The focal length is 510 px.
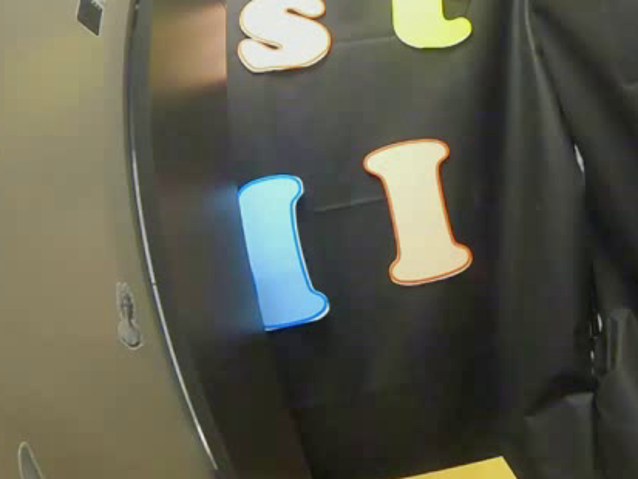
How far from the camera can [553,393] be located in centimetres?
33.6

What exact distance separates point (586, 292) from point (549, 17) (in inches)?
10.25

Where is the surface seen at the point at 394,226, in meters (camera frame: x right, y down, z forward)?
(0.056, -0.011, 0.369)

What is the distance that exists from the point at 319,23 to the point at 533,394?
0.392m

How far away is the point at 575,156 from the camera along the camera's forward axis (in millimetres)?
335

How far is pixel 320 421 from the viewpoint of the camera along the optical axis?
36.2cm

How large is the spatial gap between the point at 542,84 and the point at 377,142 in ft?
0.478

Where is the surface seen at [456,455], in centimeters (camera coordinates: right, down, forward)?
(10.5, 20.1, 35.8)

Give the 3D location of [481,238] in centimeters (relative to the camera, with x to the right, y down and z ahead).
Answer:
(12.5, -0.2, 36.7)

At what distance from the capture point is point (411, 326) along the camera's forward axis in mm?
365

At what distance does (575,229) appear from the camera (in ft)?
1.096

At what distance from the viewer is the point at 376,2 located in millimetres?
388

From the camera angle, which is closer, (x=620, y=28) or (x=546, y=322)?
(x=620, y=28)

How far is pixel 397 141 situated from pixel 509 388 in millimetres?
241

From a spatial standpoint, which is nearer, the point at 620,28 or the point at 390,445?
the point at 620,28

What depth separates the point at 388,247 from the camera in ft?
1.208

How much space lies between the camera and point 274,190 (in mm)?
363

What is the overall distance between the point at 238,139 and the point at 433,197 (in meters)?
0.159

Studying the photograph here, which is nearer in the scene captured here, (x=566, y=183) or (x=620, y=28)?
(x=620, y=28)

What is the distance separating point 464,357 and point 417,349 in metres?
0.038

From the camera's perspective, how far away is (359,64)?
38.2cm
